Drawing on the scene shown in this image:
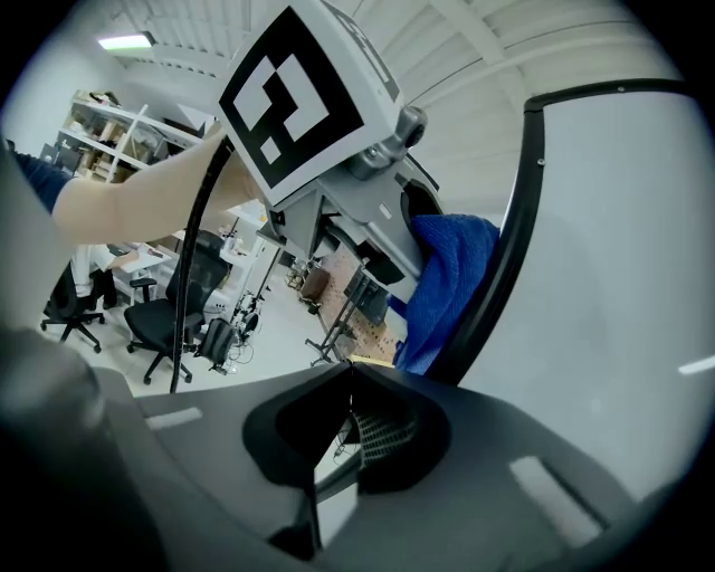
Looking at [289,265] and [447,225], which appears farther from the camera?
[289,265]

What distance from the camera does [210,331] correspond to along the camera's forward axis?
1206 millimetres

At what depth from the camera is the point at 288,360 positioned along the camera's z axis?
1.864 m

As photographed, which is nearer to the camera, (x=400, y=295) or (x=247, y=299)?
(x=400, y=295)

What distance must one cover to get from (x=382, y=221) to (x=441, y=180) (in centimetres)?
187.9

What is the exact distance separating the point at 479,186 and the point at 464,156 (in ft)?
1.025

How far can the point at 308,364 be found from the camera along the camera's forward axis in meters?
1.983

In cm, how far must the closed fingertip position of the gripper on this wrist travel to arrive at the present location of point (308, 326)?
303.7

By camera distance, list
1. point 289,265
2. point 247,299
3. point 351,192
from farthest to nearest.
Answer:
point 289,265 → point 247,299 → point 351,192

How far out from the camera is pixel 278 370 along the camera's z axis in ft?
5.318

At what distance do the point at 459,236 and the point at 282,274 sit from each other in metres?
4.239

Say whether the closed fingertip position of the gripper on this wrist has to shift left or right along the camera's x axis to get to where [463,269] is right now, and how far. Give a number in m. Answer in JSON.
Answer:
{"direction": "right", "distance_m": 0.081}

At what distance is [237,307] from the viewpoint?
160.3 cm

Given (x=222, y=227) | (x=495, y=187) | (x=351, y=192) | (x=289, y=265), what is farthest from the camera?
(x=289, y=265)

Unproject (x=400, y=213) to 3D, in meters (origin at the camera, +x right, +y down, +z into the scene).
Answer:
(0.033, -0.050, 0.113)

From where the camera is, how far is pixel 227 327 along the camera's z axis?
4.151 feet

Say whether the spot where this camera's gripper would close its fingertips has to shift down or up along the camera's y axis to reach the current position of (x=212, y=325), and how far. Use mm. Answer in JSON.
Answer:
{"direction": "down", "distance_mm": 311}

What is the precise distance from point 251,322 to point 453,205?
2607 mm

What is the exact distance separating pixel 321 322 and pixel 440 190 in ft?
9.776

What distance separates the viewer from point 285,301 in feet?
11.228

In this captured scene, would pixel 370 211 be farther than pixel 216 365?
No

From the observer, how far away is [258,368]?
148.5cm

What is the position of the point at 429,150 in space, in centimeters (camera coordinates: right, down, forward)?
(66.9, -119.4, 120.6)

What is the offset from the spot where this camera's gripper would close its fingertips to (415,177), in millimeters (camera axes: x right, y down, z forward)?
(61, -149, 26)

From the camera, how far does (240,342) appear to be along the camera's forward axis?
1594 millimetres

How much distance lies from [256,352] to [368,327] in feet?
4.441

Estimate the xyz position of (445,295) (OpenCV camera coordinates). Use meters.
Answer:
(0.061, 0.008, 0.107)
